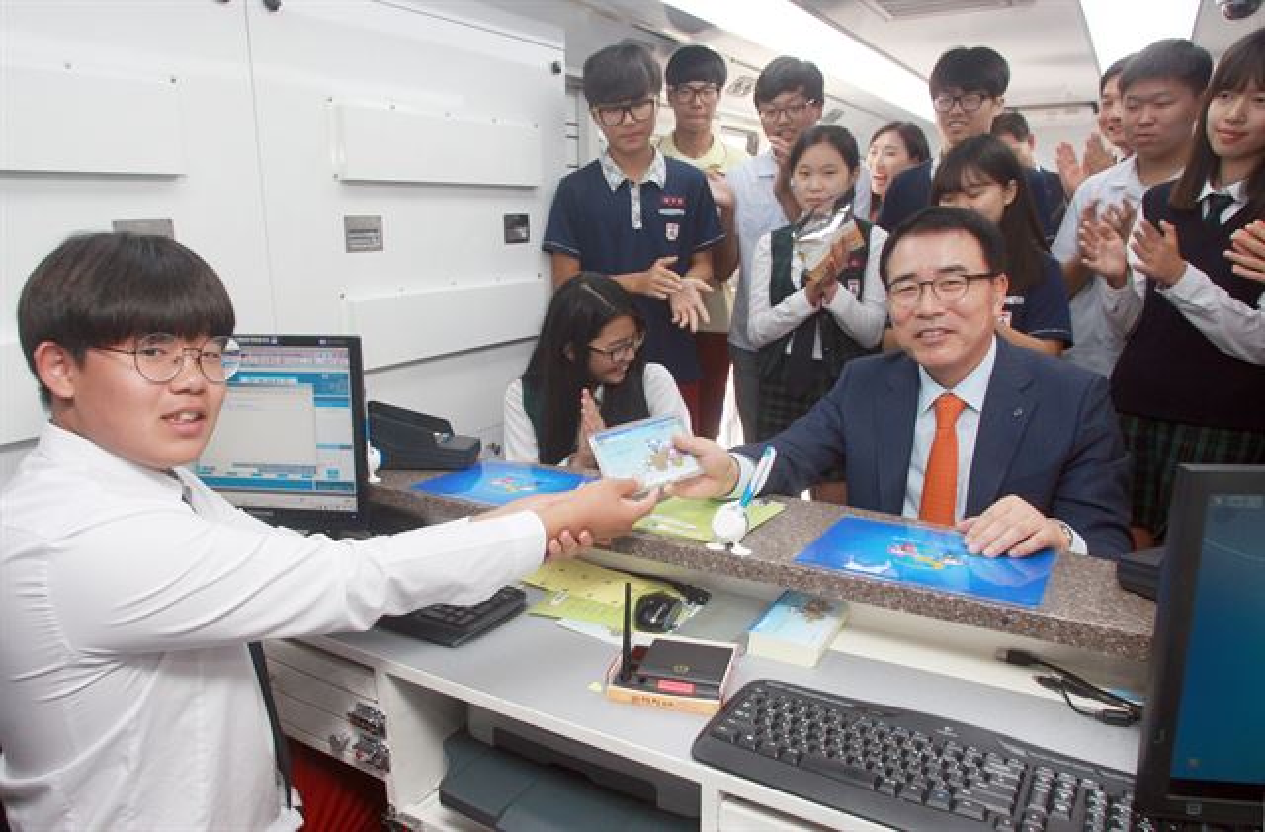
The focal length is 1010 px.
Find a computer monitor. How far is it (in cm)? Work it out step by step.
Position in the image: (293, 433)
Edge pixels: (291, 526), (297, 336)
Apparent size = sqrt((297 - 291)^2 + (526 - 336)^2) = 190 px
Actual size ≈ 27.0 cm
Distance from the camera = focal length * actual size / apparent size = 1010 * 27.0 / 190 = 143.5 cm
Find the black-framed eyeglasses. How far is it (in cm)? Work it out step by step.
Position in the image: (172, 354)
Edge pixels: (93, 348), (240, 360)
Apparent size = sqrt((240 - 93)^2 + (360 - 348)^2) = 147 px
Actual size ≈ 15.2 cm
Distance from the camera = focal length * actual size / apparent size = 1010 * 15.2 / 147 = 104.4 cm
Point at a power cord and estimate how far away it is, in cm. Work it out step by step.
Position in the image: (1078, 688)
Edge pixels: (999, 651), (1137, 720)
Apparent size = sqrt((1137 - 999)^2 + (720 - 651)^2) = 154 px
Actual size ≈ 16.6 cm
Distance from the camera = focal length * actual size / apparent size = 1010 * 16.6 / 154 = 108.9 cm
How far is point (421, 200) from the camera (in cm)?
200.4
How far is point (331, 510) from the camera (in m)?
1.460
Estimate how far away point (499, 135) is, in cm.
213.8
